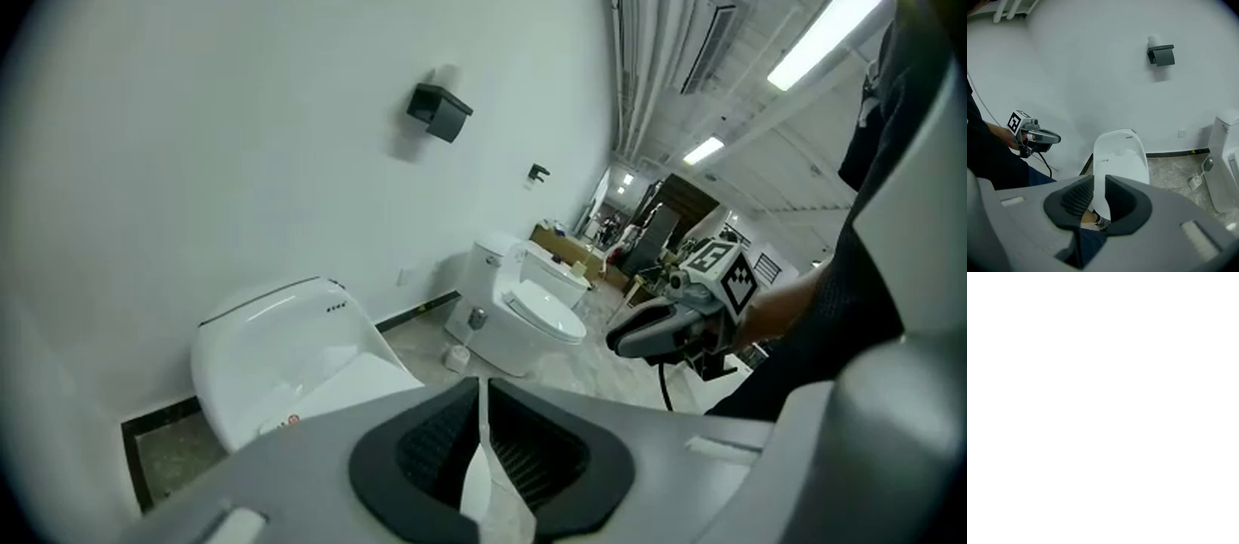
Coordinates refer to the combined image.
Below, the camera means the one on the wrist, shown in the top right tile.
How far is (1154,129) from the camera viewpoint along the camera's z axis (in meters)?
0.738

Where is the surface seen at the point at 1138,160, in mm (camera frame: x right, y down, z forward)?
(252, 171, 535)

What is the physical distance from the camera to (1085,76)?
2.125 ft

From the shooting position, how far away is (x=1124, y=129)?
60.9 centimetres

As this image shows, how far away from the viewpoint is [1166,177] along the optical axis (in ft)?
2.245

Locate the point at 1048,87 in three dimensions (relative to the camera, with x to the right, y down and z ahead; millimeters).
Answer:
(-645, -591, 759)

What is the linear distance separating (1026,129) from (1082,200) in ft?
0.838

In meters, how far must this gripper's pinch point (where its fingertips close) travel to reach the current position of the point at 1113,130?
0.534

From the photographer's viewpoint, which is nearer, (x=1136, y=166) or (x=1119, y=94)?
(x=1136, y=166)

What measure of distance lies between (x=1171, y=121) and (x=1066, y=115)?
47.30 inches

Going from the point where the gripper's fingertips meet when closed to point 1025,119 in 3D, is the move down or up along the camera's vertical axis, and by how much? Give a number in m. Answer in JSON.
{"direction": "up", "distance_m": 0.104}

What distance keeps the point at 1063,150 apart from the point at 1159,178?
3.814 ft

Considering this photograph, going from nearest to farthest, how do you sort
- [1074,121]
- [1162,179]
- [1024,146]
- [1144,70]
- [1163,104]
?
[1024,146] < [1144,70] < [1163,104] < [1162,179] < [1074,121]

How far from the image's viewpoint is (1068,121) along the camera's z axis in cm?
102.1

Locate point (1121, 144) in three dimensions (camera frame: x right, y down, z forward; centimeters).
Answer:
(15.0, 7.0, 62.8)

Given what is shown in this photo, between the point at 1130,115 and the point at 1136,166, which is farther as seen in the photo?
the point at 1130,115

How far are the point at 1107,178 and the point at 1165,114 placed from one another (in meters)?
0.799

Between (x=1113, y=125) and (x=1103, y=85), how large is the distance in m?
0.425

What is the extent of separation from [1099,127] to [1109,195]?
2.949 feet

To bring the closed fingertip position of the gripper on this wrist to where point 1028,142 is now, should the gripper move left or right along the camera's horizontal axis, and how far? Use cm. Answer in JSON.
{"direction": "left", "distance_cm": 23.0}

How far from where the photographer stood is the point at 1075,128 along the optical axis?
1.126 metres

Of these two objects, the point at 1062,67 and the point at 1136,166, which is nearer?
the point at 1136,166

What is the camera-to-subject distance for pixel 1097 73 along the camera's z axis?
0.604 m

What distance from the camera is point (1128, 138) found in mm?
590

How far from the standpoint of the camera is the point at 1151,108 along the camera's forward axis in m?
0.634

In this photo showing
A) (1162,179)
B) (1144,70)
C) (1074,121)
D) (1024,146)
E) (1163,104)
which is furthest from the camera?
(1074,121)

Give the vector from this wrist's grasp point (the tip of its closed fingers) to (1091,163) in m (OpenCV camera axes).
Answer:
(-0.188, 0.427, 1.271)
